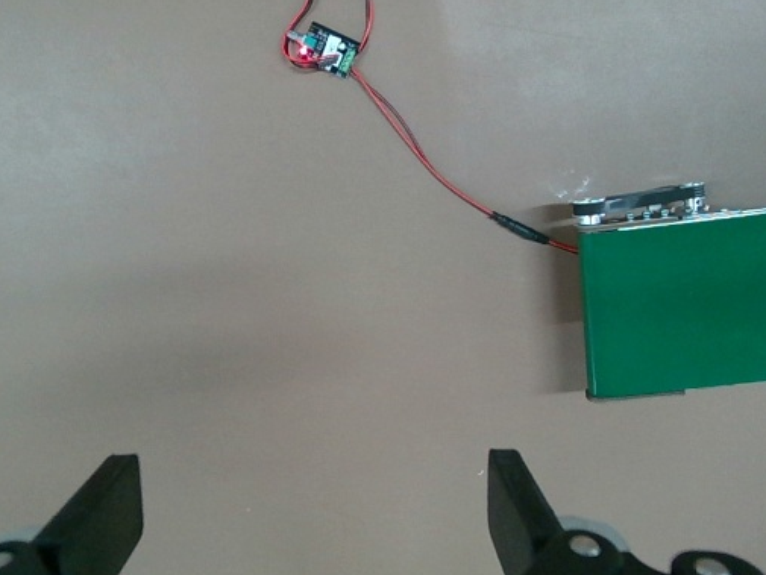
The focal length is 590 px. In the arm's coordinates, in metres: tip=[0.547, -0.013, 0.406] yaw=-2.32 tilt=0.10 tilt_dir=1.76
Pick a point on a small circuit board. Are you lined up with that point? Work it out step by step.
Small circuit board: at (325, 46)
Going straight down, the gripper lands at: (370, 234)
Gap right in the picture ≈ -0.040 m
Gap up in the picture ≈ 0.176 m
Picture right, in the arm's axes = (cos(yaw), sin(yaw)) = (cos(-2.32), sin(-2.32)) = (-0.681, -0.732)
Picture up, in the arm's axes = (-sin(yaw), cos(yaw)) = (0.732, -0.681)
Move = gap right × picture right + gap up × picture up = -0.040 × (-0.681, -0.732) + 0.176 × (0.732, -0.681) = (0.156, -0.091) m
New position = tip + move = (0.547, -0.013) + (0.156, -0.091) = (0.703, -0.104) m
Length of the move = √(0.156² + (-0.091)²) = 0.181 m
Lined up (within 0.02 m)? 0.181 ≥ 0.02, so no
